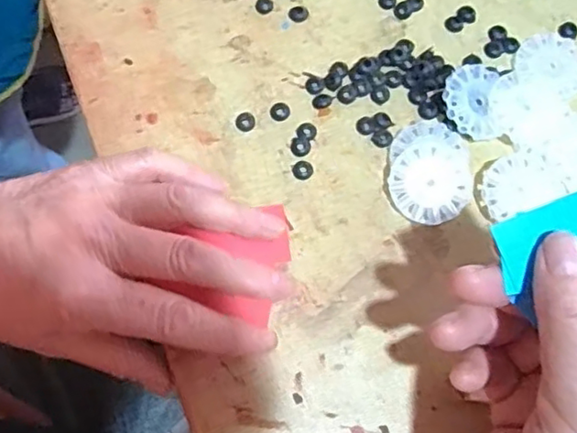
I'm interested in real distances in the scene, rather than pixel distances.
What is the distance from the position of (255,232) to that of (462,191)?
0.343 feet

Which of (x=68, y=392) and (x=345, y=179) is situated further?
(x=68, y=392)

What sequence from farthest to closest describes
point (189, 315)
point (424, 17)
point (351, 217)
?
point (424, 17) > point (351, 217) > point (189, 315)

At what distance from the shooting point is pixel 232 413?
0.27 metres

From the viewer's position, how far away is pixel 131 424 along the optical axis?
0.46 m

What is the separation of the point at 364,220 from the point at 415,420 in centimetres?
9.6

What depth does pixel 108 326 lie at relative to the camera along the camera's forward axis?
257 millimetres

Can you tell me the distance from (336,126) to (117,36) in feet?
0.42

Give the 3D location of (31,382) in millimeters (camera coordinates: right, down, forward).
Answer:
(-169, 109, 415)

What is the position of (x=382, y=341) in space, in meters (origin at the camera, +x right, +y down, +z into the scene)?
(0.044, 0.058, 0.289)

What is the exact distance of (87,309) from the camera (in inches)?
10.02

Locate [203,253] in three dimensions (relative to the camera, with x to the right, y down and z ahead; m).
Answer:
(-0.036, 0.015, 0.264)

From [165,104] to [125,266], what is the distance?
101 mm

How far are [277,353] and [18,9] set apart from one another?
42.9cm

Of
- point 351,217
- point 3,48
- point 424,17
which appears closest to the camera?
point 351,217

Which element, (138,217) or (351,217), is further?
(351,217)

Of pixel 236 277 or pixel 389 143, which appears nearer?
pixel 236 277

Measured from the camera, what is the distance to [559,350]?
0.626 ft

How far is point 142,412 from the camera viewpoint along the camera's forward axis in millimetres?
461

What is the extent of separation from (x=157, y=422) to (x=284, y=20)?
12.17 inches

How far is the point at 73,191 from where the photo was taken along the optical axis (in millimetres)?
270

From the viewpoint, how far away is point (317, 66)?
0.34 m

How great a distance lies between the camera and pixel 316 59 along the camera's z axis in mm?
337
